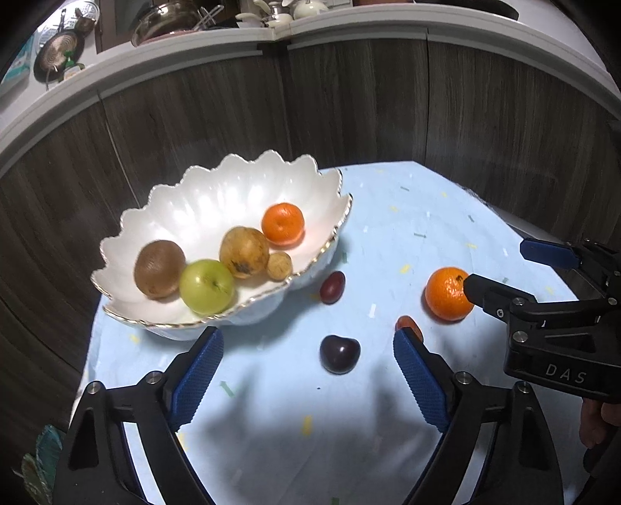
Which object, the loose mandarin seen at x=446, y=294 or the small brown fruit seen at x=279, y=266, has more distance to the camera?
Answer:
the small brown fruit
From the camera, how far is the brown pear seen at x=244, y=252?
Answer:
7.5 in
Of the two, the dark plum seen at x=339, y=354 and point x=298, y=248, which one is farther back?
Answer:
point x=298, y=248
distance from camera to the white scalloped bowl seen at x=163, y=206?
Answer:
11.3 in
In terms of distance to the camera, which is greater: point x=410, y=348 or the green apple seen at x=207, y=287?
Answer:
the green apple seen at x=207, y=287
Can you tell how far the kiwi seen at x=159, y=269 is from the camera?
Answer:
7.5 in
Looking at this photo, is the red date seen at x=332, y=287 or point x=222, y=68 farther from where the picture was taken?
Answer:
point x=222, y=68
Range to point x=233, y=179?
Answer:
12.6 in
